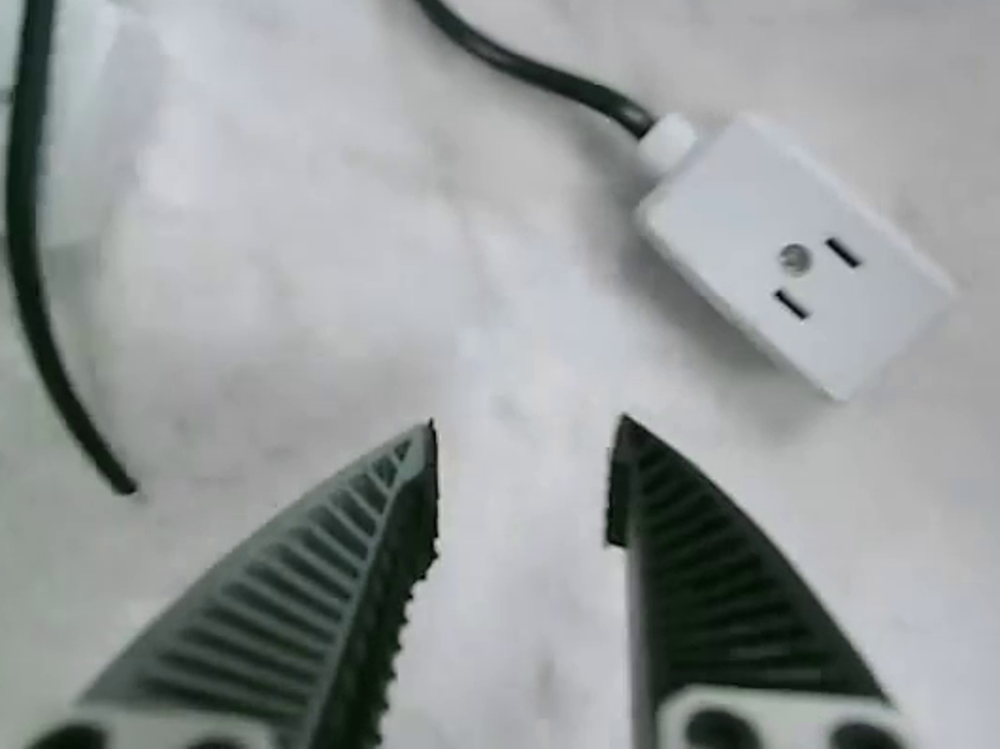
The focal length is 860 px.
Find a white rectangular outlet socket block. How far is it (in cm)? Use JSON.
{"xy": [817, 278], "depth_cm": 15.4}
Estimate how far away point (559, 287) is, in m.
0.16
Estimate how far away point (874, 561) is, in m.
0.17
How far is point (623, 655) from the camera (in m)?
0.18
